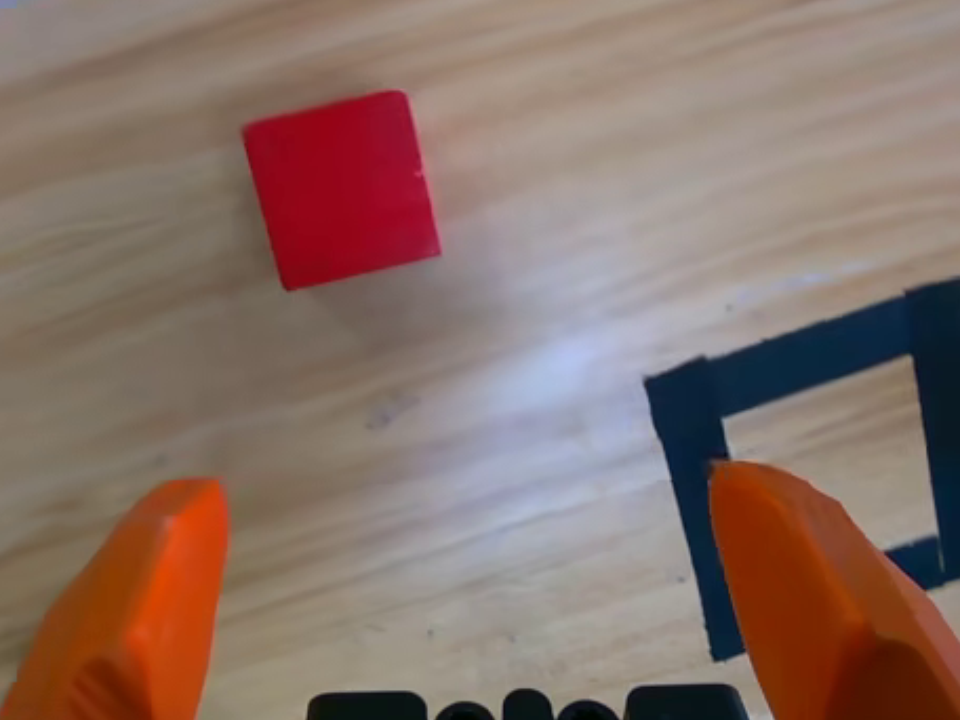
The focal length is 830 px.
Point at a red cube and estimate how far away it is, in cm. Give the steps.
Position in the image: (340, 173)
Endpoints: (322, 108), (364, 273)
Span in pixels = √((364 − 322)² + (273 − 108)²) = 170 px
Actual span ≈ 3.9 cm
Distance = focal length × actual span ÷ span in pixels = 830 × 3.9 ÷ 170 = 19.0 cm
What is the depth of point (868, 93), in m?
0.234
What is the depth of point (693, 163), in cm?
23.7
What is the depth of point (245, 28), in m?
0.222
